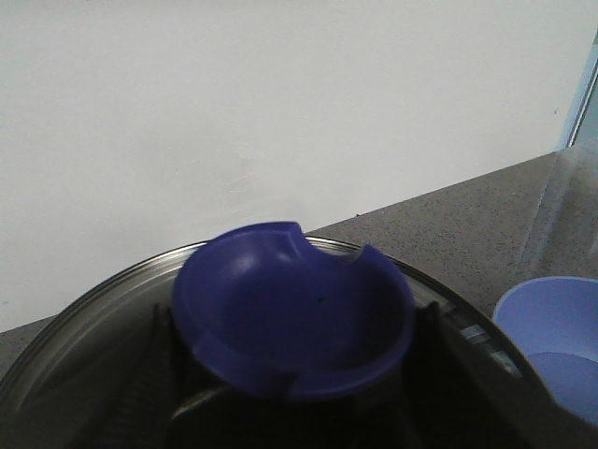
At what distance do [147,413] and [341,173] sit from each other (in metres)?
0.40

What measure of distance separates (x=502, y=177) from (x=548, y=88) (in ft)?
0.41

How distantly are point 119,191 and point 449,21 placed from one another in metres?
0.34

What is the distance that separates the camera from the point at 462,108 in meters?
0.52

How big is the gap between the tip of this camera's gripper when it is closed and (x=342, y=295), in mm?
16

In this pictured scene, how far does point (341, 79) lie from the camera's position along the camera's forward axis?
1.358 ft

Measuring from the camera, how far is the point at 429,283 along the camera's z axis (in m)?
0.19

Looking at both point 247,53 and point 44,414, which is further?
point 247,53

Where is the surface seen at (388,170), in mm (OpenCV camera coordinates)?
(98, -39, 508)

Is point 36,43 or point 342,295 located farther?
point 36,43

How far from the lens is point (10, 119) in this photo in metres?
0.29

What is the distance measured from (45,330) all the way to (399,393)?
13.0cm

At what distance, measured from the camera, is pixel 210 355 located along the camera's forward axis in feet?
0.31

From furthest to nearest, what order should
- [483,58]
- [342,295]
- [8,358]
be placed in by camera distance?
[483,58] > [8,358] > [342,295]

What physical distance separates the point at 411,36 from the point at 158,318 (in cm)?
40.2

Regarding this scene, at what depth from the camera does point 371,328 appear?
0.11 m

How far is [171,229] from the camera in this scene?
15.48 inches

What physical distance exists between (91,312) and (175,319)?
97 millimetres

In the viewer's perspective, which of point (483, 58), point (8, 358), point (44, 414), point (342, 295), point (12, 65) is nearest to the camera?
point (44, 414)

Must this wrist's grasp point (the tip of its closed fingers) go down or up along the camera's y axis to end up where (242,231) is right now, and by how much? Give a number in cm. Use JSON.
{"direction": "up", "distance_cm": 2.6}

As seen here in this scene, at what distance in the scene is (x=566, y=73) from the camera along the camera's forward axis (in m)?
0.60

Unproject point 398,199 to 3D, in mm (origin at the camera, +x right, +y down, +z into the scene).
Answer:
(117, -7, 545)

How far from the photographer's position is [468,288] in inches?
16.54

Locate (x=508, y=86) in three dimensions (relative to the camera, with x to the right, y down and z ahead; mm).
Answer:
(246, -140, 547)

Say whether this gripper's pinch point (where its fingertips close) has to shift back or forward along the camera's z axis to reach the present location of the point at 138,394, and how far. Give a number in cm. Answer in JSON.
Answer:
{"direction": "back", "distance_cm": 3.5}

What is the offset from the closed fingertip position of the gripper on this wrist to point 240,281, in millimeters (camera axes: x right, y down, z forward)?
(-15, -13, 5)

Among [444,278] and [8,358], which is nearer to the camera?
[8,358]
